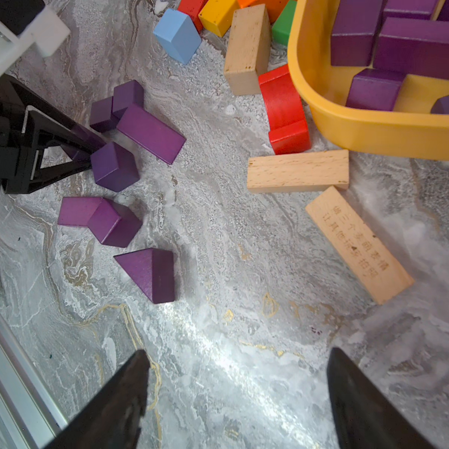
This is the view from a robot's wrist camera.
### Does the tan blocks seen at x=297, y=171 lie closer than 20 cm to the tips of the claw? Return a boolean.
true

### From the end effector's own viewpoint, up or down to point at the red block seen at x=282, y=105?
In this camera frame, the fingers aim at the red block seen at x=282, y=105 once they move up.

### Left/right offset of the red block seen at x=282, y=105 with respect to the end effector?
Measured sideways from the fingers, the position of the red block seen at x=282, y=105 is 3.7 cm to the right.

### How far away along the pointing direction is the red block seen at x=282, y=105 from the gripper fingertips?
The forward distance from the fingertips along the tool axis to the red block seen at x=282, y=105 is 15.9 cm.

### Q: how far are the fingertips from the purple bricks seen at x=151, y=133?
Distance from the fingertips to the purple bricks seen at x=151, y=133: 21.5 cm.

